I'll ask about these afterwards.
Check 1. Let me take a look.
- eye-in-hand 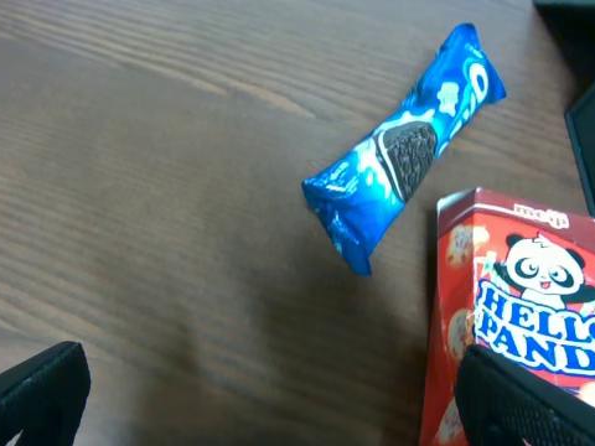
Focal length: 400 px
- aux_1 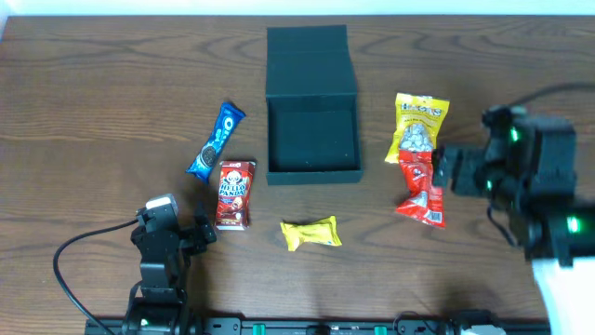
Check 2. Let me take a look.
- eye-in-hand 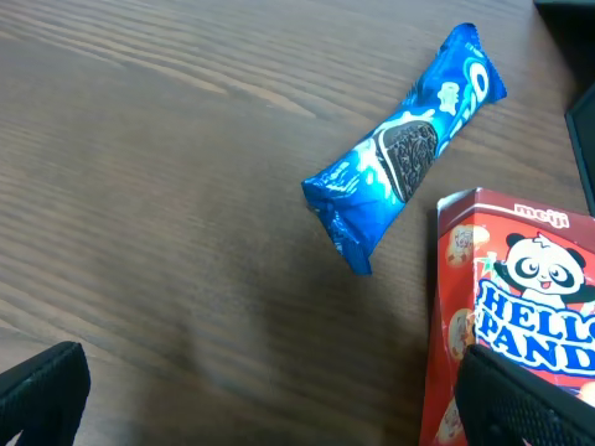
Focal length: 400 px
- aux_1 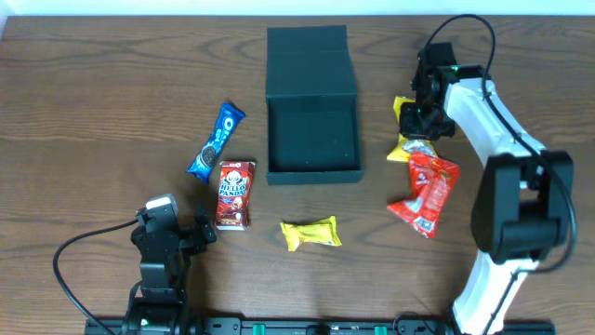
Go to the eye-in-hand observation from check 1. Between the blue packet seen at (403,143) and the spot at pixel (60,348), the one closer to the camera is the spot at pixel (60,348).
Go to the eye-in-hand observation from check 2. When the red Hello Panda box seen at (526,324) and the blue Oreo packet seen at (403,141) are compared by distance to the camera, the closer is the red Hello Panda box.
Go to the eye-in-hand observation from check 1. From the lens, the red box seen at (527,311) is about 16 cm away.
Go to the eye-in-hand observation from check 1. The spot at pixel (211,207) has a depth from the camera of 22 cm.
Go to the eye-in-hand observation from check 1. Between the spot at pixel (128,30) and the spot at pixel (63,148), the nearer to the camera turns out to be the spot at pixel (63,148).
